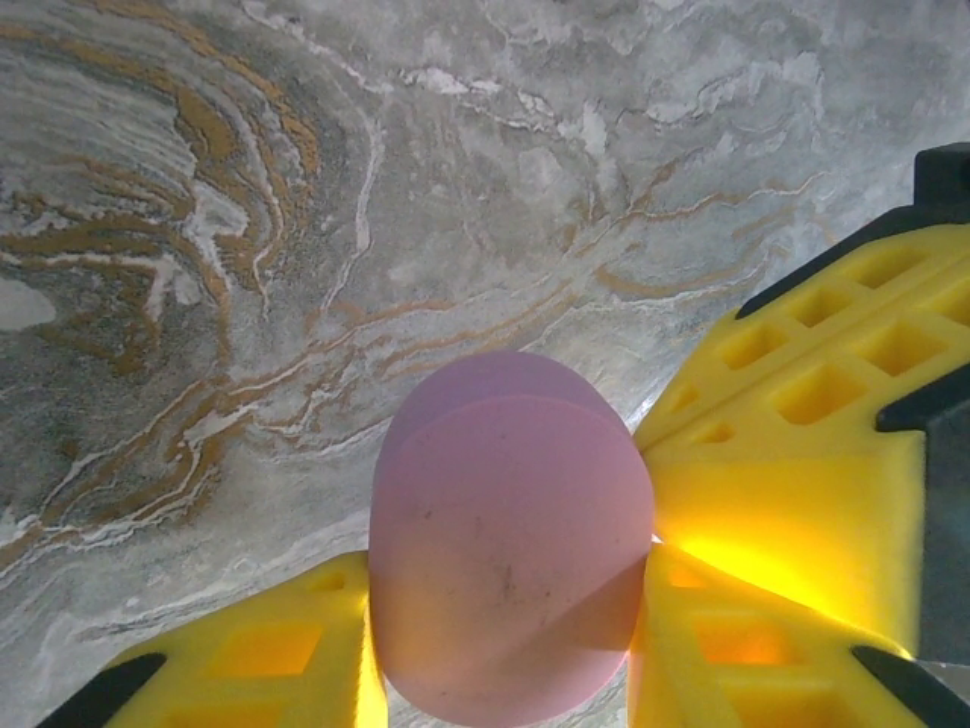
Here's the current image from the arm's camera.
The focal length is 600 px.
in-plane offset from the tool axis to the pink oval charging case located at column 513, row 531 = Right: 0 cm, up: 2 cm.
